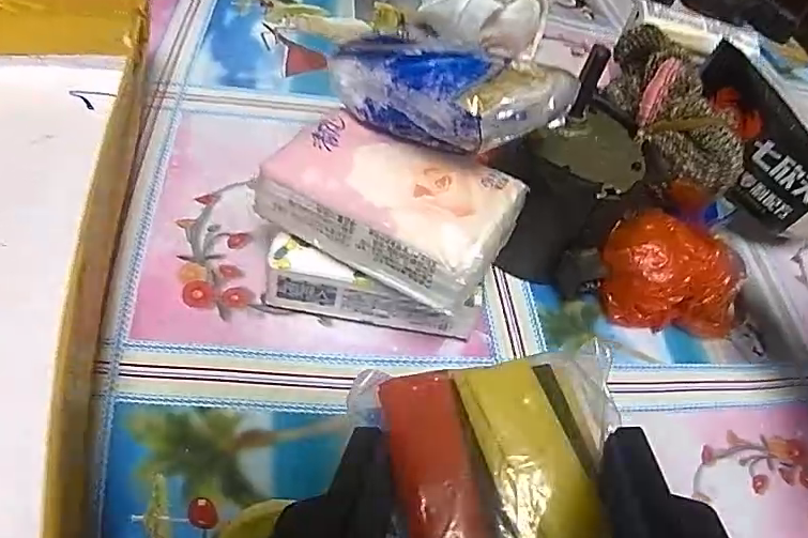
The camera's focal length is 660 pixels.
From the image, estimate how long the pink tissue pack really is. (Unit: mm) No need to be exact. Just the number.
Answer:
76
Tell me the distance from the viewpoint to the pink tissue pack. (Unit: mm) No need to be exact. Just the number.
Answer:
192
